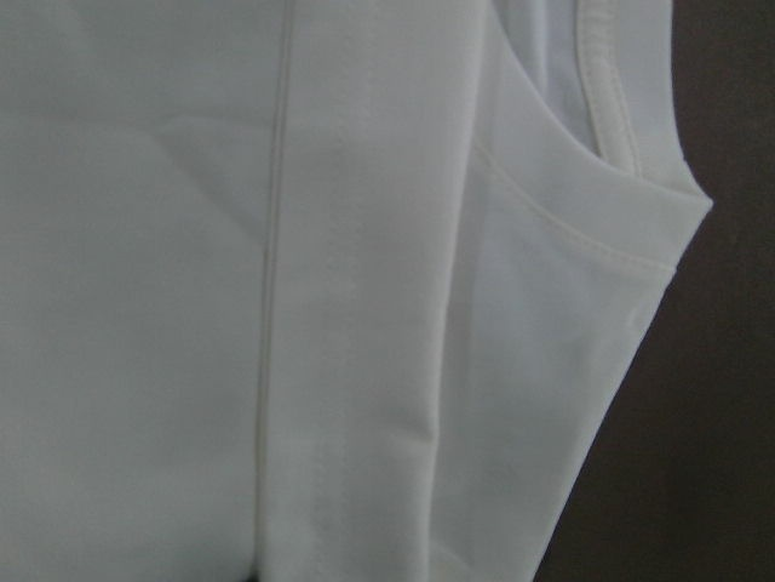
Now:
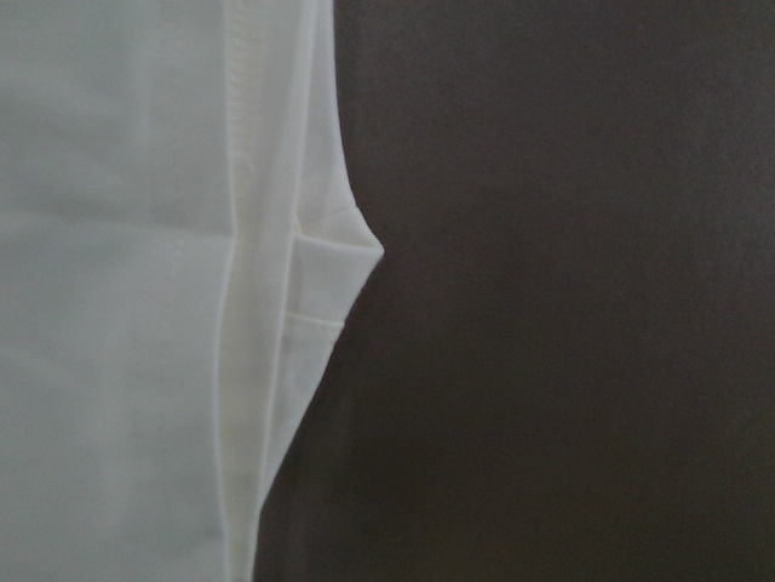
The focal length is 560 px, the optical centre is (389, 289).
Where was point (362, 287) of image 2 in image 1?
[689, 236]
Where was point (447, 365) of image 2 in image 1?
[757, 312]
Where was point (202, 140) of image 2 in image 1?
[568, 96]
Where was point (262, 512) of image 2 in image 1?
[600, 441]
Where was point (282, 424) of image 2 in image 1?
[621, 360]
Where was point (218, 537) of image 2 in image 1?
[567, 461]
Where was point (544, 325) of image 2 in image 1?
out of view
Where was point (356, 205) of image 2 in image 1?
[686, 158]
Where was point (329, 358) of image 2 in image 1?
[659, 301]
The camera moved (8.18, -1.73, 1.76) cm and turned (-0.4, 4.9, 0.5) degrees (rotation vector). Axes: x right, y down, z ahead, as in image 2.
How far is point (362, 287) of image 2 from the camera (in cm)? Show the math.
In image 1: (689, 236)
Lens distortion: small
Without the rotation = (689, 236) rotated by (0.4, -4.9, -0.5) degrees = (630, 232)
Disparity in x = 630 - 362 = 268 px
Pixels from centre = 630 - 389 = 241 px
Depth = (focal length · move right - pixels from centre · move ahead) / disparity = (560 · 8.18 - 241 · 1.76) / 268 = (4580.8 - 424.16) / 268 = 4156.64 / 268 = 15.5 cm
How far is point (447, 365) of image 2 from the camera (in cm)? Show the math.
In image 1: (757, 312)
Lens distortion: small
Without the rotation = (757, 312) rotated by (0.4, -4.9, -0.5) degrees = (692, 304)
Disparity in x = 692 - 447 = 245 px
Pixels from centre = 692 - 389 = 303 px
Depth = (focal length · move right - pixels from centre · move ahead) / disparity = (560 · 8.18 - 303 · 1.76) / 245 = (4580.8 - 533.28) / 245 = 4047.52 / 245 = 16.5 cm
